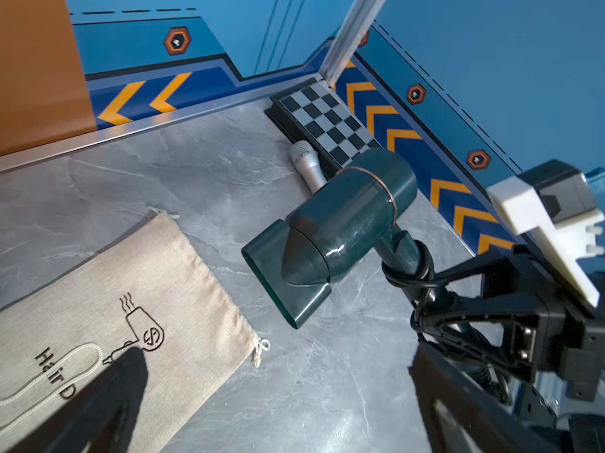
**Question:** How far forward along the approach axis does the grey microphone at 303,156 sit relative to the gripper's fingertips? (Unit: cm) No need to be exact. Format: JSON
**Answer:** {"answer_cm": 42}

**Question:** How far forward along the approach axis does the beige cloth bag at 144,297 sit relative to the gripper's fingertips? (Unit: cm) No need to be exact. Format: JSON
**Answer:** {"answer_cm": 19}

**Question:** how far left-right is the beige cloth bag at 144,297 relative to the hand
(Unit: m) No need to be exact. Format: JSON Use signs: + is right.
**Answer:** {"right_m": -0.17}

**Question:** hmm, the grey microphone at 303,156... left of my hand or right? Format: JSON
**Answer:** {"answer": "right"}

